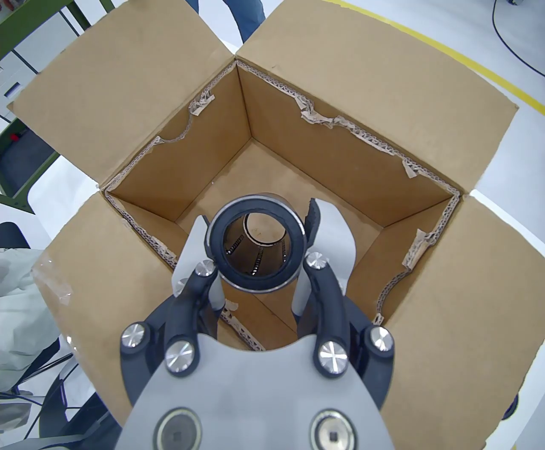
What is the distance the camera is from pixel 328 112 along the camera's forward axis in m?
0.219

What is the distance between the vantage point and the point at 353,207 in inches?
13.14

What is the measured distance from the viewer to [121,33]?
0.200 metres

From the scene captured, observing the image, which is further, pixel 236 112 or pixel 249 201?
pixel 236 112

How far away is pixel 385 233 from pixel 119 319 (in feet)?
1.113

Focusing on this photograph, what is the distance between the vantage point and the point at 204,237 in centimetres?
10.2

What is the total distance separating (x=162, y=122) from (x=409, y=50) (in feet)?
0.970

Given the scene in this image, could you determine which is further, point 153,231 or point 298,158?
point 298,158

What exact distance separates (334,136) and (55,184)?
55.9 centimetres

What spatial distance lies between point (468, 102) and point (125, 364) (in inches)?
13.26

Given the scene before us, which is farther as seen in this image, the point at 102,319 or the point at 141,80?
the point at 141,80

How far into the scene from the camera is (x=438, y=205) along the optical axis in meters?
0.198

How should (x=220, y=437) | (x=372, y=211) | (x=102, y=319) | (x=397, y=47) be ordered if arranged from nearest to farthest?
(x=220, y=437), (x=102, y=319), (x=397, y=47), (x=372, y=211)

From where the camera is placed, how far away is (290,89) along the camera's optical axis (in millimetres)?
229

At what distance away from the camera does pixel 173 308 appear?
0.070 metres

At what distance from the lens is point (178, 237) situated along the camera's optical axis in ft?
0.946

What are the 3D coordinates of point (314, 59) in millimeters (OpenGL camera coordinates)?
(59, 183, -224)

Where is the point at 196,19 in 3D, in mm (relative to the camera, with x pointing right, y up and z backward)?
(-79, 235, -225)

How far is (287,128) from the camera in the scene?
28.5 centimetres

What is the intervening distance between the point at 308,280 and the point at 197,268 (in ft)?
0.153

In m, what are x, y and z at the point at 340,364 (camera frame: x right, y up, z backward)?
(0.022, -0.041, -0.054)

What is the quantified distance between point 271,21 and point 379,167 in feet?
0.763

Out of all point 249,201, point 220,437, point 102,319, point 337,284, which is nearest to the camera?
point 220,437
